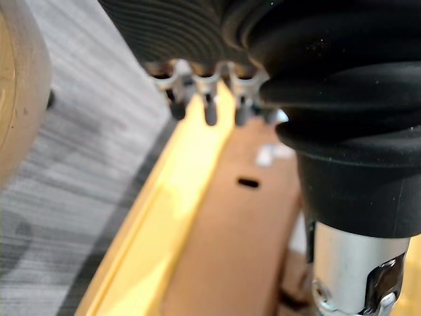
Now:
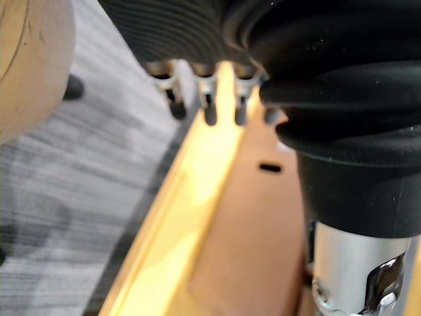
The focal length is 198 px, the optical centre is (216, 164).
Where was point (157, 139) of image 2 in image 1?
[133, 151]
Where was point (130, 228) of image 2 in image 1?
[99, 245]
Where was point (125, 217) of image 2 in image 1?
[94, 234]
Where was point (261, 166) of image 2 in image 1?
[239, 181]
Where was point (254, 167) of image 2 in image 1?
[232, 182]
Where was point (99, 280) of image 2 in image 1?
[63, 302]
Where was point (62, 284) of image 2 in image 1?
[21, 307]
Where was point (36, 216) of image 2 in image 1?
out of view
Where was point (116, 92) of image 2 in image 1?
[91, 102]
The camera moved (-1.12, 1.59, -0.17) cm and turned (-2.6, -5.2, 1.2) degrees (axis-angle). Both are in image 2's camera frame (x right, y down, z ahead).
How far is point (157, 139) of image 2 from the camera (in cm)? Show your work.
Match in image 1: (133, 151)
Lens distortion: small
With the camera's turn undone = (133, 151) rotated by (2.6, 5.2, -1.2) degrees = (153, 144)
Disparity in y = 144 − 139 = 5 px, too small to triangulate
Depth ≈ 63.9 cm
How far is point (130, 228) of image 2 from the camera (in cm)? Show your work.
Match in image 1: (99, 245)
Lens distortion: small
With the camera's turn undone = (99, 245) rotated by (2.6, 5.2, -1.2) degrees = (125, 233)
Disparity in x = 125 − 130 = -5 px, too small to triangulate
Depth ≈ 61.6 cm
